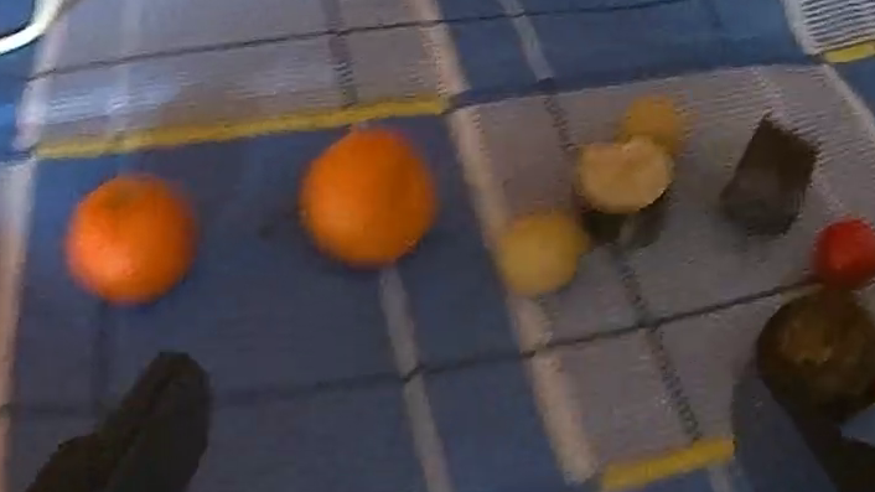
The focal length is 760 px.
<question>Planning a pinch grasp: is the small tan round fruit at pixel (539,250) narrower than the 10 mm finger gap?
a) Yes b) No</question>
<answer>b</answer>
